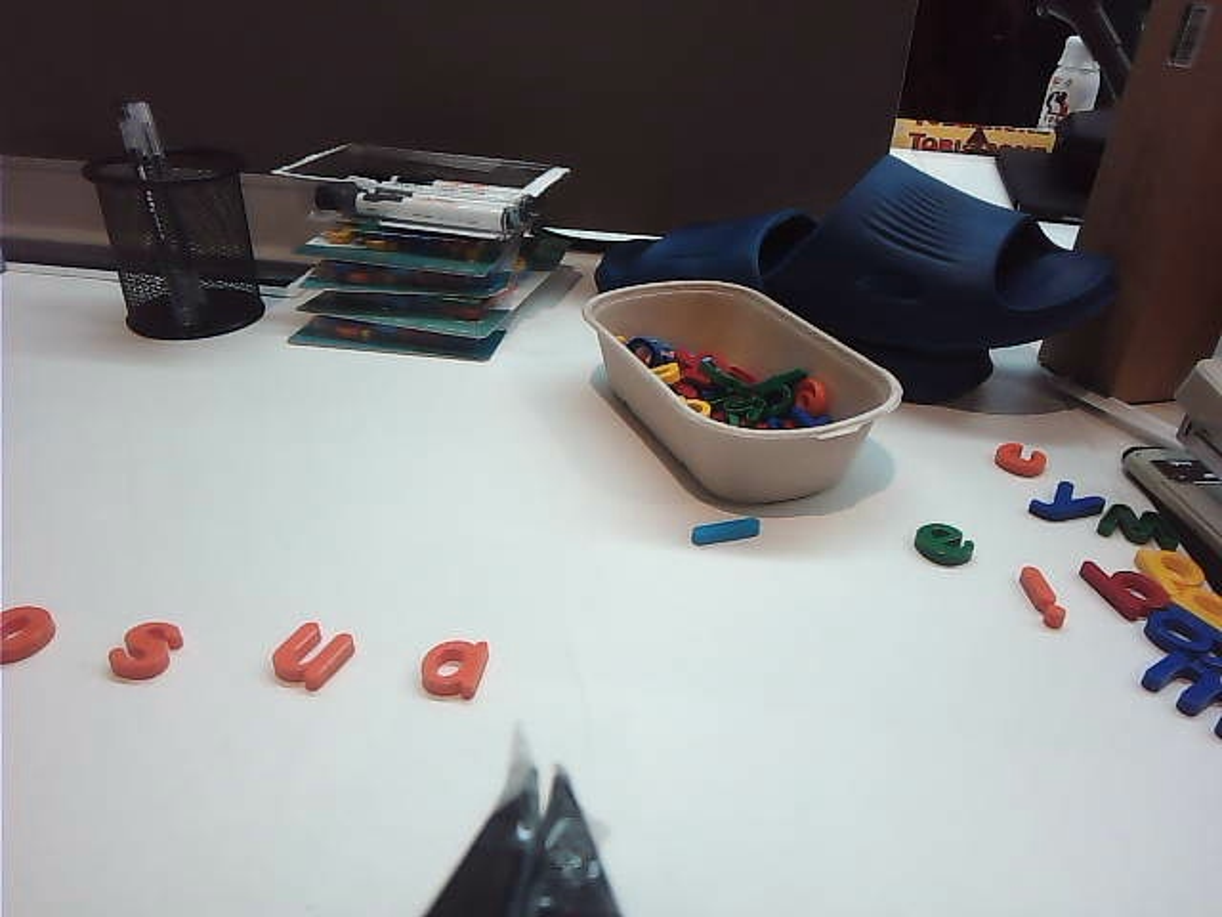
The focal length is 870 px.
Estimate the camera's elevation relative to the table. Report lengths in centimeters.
approximately 22.8 cm

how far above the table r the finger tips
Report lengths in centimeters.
approximately 14.7 cm

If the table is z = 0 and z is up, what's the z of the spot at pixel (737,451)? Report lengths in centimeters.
approximately 3.6 cm

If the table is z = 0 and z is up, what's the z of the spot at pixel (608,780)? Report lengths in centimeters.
approximately 0.0 cm

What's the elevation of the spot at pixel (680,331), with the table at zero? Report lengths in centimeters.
approximately 2.1 cm

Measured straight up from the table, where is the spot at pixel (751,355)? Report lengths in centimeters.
approximately 1.7 cm

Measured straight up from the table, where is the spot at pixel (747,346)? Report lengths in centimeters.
approximately 2.0 cm

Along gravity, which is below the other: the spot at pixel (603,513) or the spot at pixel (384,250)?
the spot at pixel (603,513)

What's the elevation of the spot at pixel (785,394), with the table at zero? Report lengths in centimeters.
approximately 1.9 cm

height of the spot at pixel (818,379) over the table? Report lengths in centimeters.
approximately 2.9 cm

